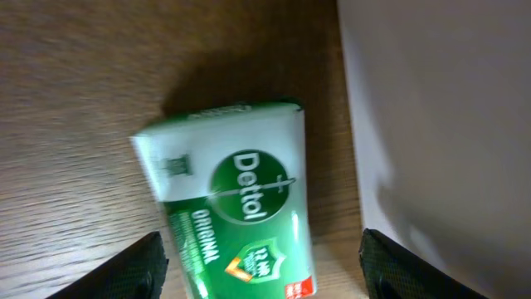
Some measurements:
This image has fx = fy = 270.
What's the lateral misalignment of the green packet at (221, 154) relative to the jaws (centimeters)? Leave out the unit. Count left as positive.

+1.4

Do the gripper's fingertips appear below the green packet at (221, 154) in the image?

yes

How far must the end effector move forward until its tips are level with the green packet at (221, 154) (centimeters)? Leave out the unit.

0.7

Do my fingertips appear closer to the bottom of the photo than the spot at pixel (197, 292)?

no

